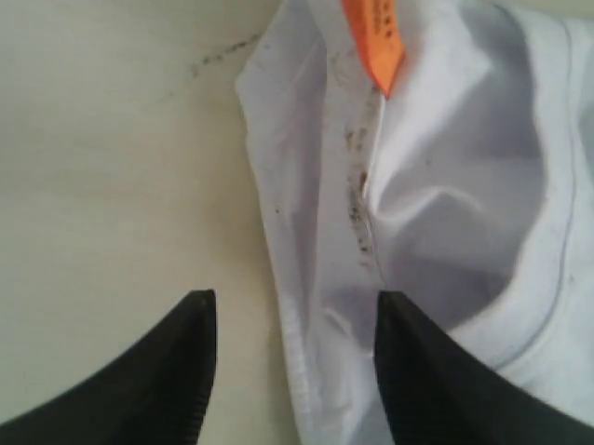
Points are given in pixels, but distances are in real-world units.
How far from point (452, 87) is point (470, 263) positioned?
0.059 m

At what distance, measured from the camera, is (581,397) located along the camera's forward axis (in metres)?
0.159

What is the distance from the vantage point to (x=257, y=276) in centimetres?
21.1

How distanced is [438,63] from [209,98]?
0.095 m

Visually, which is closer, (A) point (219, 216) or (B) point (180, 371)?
(B) point (180, 371)

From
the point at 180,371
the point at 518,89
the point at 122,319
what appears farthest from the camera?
the point at 122,319

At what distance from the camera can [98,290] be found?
21.1cm

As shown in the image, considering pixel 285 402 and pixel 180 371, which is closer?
pixel 180 371

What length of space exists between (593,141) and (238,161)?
0.141 meters

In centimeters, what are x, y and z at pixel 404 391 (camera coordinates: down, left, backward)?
(3.5, -2.2, -9.7)

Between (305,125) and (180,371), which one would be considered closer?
(180,371)

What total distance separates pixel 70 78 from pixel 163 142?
4.6 centimetres

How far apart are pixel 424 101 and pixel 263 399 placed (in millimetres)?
157

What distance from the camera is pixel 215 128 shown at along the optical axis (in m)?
0.196

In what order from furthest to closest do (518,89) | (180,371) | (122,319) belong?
(122,319)
(518,89)
(180,371)

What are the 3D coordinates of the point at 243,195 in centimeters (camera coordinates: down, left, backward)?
(-1.2, 2.4, -20.3)

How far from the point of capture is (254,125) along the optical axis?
19.5cm

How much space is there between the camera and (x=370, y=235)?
0.162 meters

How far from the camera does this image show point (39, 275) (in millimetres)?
209

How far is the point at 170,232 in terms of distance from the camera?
0.676 feet

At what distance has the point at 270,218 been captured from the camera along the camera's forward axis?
19.9cm

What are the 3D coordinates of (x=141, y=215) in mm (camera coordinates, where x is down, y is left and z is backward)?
(-3, 69, -204)
